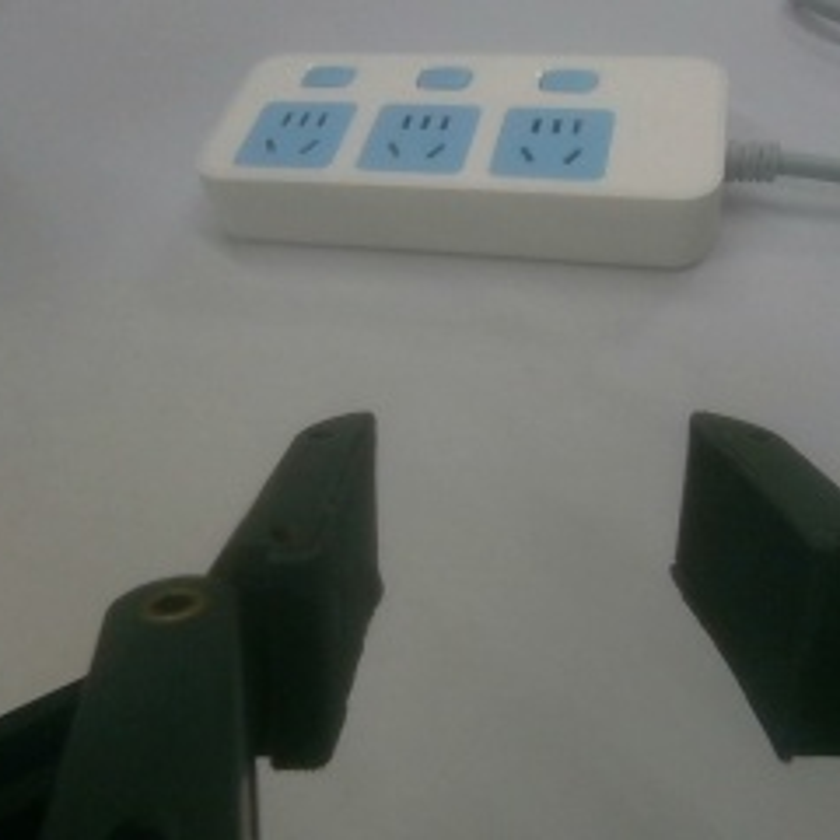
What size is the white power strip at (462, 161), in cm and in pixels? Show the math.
Real size ≈ 16.4 cm
Edge pixels: (201, 161), (722, 161)
Size in pixels = 722 − 201 = 521 px
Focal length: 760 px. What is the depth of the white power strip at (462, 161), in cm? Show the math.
Distance from the camera = focal length × real size / size in pixels = 760 × 16.4 / 521 = 23.9 cm
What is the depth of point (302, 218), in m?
0.250
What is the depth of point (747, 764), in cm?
16.1
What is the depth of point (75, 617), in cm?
19.6
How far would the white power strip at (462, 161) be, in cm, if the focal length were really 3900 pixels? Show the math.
Distance from the camera = focal length × real size / size in pixels = 3900 × 16.4 / 521 = 122.8 cm
